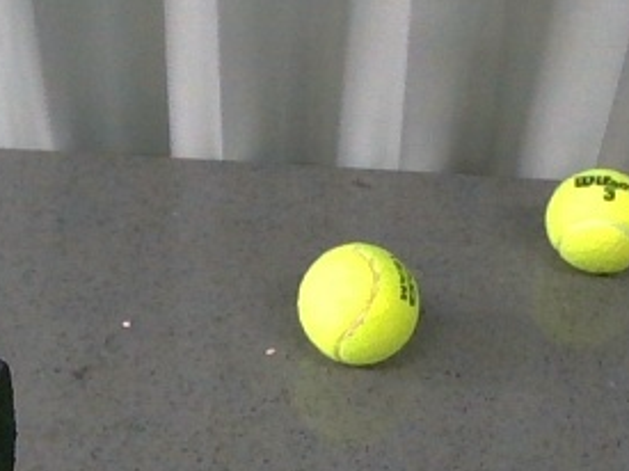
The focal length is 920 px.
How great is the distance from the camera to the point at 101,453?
0.449m

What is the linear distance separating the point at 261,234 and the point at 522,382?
0.677 ft

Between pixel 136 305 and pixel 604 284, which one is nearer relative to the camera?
pixel 136 305

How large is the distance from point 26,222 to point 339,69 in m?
0.255

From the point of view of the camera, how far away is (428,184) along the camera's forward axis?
0.704 meters

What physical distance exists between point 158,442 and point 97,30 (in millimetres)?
354

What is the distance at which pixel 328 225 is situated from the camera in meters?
0.645

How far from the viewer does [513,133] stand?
2.360 ft

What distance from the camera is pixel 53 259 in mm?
586

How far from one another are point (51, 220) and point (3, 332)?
122mm

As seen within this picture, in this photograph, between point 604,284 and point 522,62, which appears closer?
point 604,284

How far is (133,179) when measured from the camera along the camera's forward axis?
2.233 feet

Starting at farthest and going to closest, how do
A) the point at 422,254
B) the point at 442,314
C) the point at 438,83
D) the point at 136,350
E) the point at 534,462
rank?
1. the point at 438,83
2. the point at 422,254
3. the point at 442,314
4. the point at 136,350
5. the point at 534,462

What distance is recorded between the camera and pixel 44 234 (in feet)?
1.998

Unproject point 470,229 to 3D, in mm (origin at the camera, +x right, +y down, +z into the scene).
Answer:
(110, -4, 652)

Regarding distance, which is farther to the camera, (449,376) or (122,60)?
(122,60)

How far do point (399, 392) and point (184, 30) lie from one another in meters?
0.314

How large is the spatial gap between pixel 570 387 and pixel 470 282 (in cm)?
10.6

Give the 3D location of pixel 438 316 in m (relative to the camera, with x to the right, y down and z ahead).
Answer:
(0.075, 0.049, 0.561)

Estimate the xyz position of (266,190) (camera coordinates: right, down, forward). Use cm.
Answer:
(-3.6, -3.3, 68.0)

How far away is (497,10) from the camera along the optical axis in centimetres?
66.3

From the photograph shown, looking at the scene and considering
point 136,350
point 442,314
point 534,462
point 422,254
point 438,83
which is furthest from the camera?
point 438,83

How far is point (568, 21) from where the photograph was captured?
65.2cm
